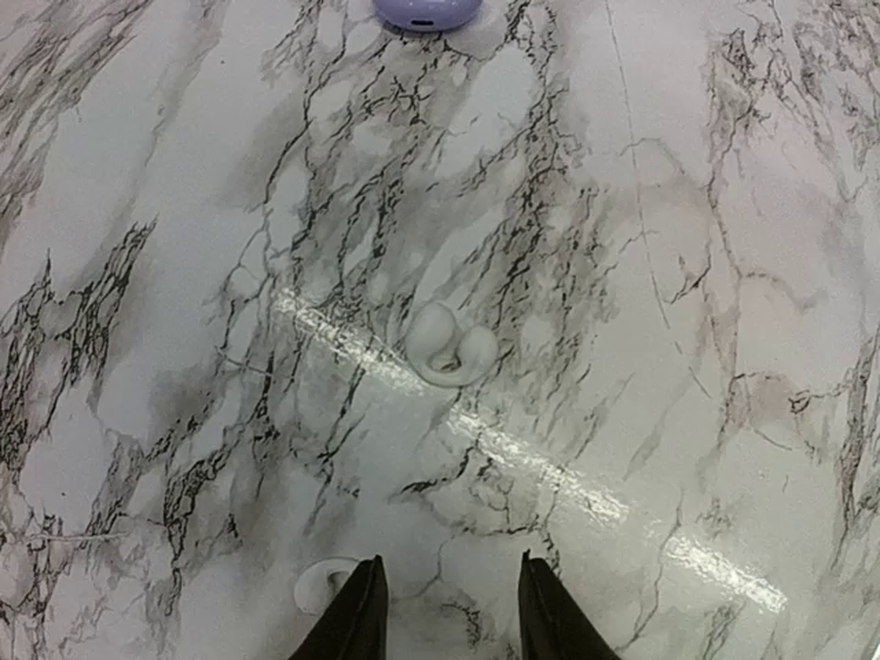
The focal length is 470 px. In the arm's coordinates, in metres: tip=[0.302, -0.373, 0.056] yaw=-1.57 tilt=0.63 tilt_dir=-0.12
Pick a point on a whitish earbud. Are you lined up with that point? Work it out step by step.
Whitish earbud: at (447, 356)
Spot straight below the gripper: (441, 537)
Gap right in the picture ≈ 0.002 m
Gap up in the picture ≈ 0.056 m
Picture right, in the arm's axes = (cos(yaw), sin(yaw)) = (cos(-1.57), sin(-1.57)) = (0.001, -1.000)
Picture up, in the arm's axes = (-sin(yaw), cos(yaw)) = (1.000, 0.001)
Move = gap right · picture right + gap up · picture up = 0.002 · (0.001, -1.000) + 0.056 · (1.000, 0.001) = (0.056, -0.002) m
Target = tip + move = (0.302, -0.373) + (0.056, -0.002) = (0.358, -0.375) m
Distance to move = √(0.056² + (-0.002)²) = 0.056 m
Lined up (within 0.02 m)? 0.056 ≥ 0.02, so no
